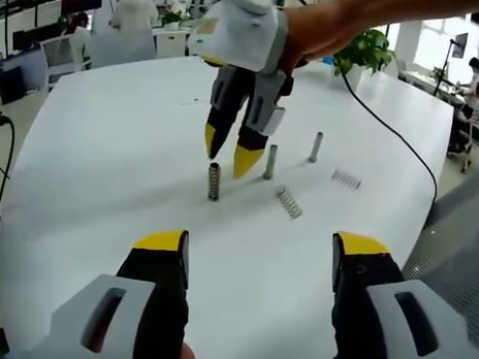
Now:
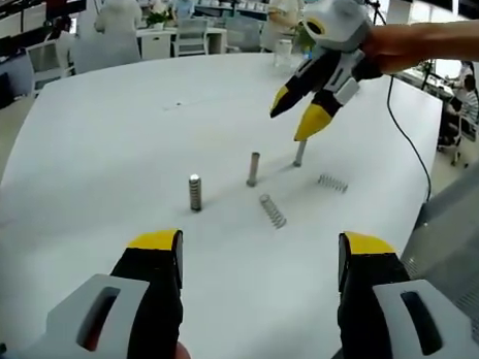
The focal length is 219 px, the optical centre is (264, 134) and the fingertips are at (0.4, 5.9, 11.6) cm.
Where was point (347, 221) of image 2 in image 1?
[357, 216]
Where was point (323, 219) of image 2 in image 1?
[337, 212]
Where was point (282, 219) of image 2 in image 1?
[298, 209]
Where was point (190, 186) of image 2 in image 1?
[209, 173]
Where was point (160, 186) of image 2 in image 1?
[176, 175]
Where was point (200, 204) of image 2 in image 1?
[218, 193]
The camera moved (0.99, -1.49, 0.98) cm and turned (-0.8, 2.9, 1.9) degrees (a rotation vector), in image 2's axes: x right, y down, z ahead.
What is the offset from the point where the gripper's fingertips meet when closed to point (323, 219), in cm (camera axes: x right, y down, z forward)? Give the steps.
Match in image 1: (337, 212)
Lens distortion: small
Corrected for the turn = (337, 212) rotated by (0.8, -2.9, -1.9) degrees = (327, 205)
Disparity in y = 205 − 219 = -14 px
Pixels from centre = 205 − 134 = 71 px
Depth = (focal length × move down − pixels from centre × move ahead) / disparity = (219 × (-1.49) − 71 × 0.98) / (-14) = (-326.31 − 69.58) / (-14) = -395.89 / (-14) = 28.3 cm
Right of the camera ≈ 8.2 cm
Down from the camera ≈ 11.9 cm
Offset = (right, down, depth) − fingertips = (8.2, 11.9, 28.3) − (0.4, 5.9, 11.6) = (7.8, 6.0, 16.7) cm
Between the fingers? no
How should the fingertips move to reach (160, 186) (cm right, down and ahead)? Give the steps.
Match in image 1: (176, 175)
Lens distortion: too large to triangulate
Estimated depth ≈ 29.9 cm
Right of the camera ≈ -15.9 cm
Down from the camera ≈ 7.8 cm
Offset = (right, down, depth) − fingertips = (-15.9, 7.8, 29.9) − (0.4, 5.9, 11.6) = (-16.3, 1.9, 18.3) cm
Between the fingers? no
